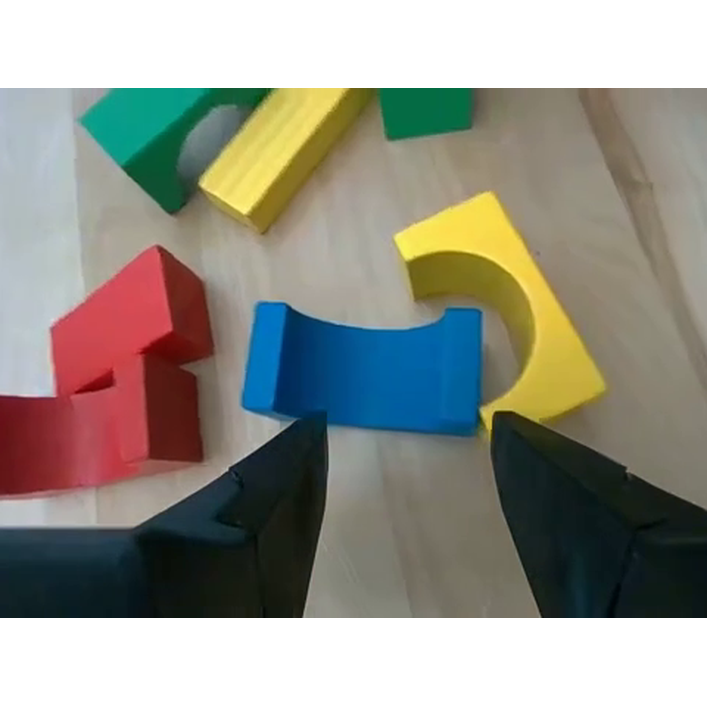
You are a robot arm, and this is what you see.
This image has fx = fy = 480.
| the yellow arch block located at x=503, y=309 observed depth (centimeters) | 13.9 |
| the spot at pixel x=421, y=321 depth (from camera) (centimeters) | 15.0 |
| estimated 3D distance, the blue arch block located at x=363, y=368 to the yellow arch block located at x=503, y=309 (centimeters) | 4.4 |
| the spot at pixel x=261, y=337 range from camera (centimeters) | 12.8 |
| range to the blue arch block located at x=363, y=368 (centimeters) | 13.7 |
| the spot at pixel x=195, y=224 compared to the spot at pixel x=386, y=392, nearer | spot at pixel x=386, y=392 |
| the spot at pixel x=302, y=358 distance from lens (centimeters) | 13.2 |
